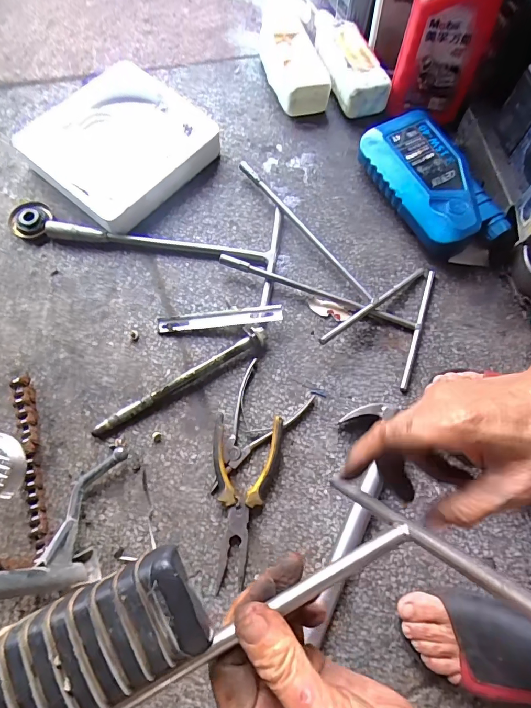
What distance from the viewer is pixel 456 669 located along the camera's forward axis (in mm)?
378

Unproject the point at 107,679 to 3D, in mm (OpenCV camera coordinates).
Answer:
(-60, 124, 150)

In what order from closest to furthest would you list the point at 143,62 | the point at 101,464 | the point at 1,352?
the point at 101,464
the point at 1,352
the point at 143,62

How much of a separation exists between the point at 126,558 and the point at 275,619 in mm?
313

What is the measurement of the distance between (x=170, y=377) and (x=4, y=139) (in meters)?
0.495

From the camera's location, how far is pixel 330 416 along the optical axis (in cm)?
49.8

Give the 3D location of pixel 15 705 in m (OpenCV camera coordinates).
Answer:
(-0.092, 0.130, 0.145)

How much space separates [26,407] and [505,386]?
0.491 meters

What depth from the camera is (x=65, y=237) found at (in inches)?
22.42

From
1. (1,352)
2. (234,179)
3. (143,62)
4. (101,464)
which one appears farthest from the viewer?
(143,62)

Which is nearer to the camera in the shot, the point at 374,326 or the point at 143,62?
the point at 374,326

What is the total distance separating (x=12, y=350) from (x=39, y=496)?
0.637 ft

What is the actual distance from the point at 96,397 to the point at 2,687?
379 mm

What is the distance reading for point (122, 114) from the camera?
671mm

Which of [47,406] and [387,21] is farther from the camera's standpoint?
[387,21]

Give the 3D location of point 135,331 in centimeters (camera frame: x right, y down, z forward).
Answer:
(-17.3, -3.0, 53.2)

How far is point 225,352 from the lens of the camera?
506mm

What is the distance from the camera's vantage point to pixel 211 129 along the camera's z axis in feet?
2.134

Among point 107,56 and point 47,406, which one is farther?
point 107,56

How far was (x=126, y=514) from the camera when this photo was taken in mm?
453

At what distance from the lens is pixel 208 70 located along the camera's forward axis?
2.324 feet

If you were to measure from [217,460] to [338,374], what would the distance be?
19.0cm

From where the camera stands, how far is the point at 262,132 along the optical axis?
2.180 feet
